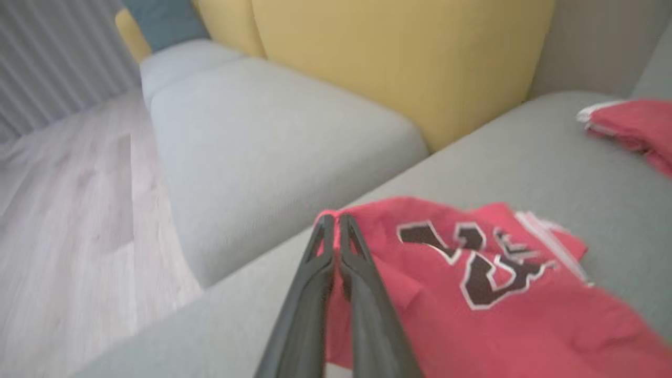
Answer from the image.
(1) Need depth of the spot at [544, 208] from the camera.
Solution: Around 0.300 m
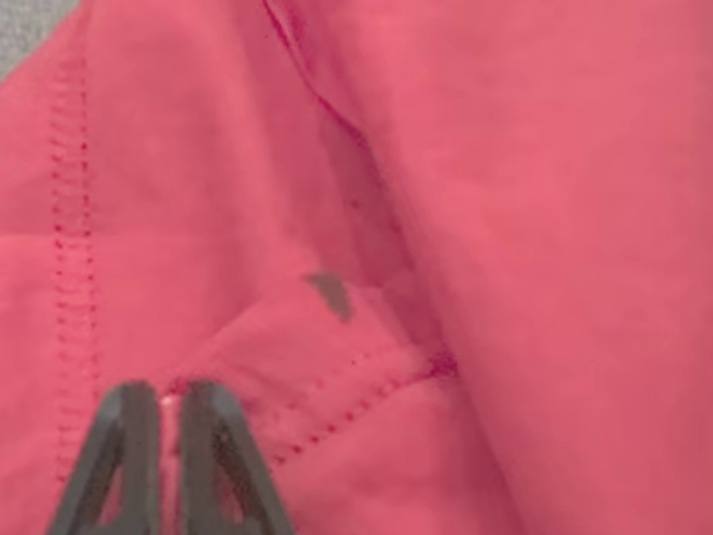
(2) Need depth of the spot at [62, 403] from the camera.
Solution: Around 0.101 m
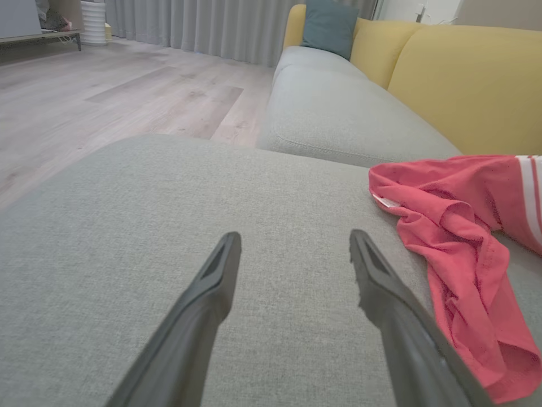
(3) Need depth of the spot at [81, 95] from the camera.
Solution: Around 1.594 m
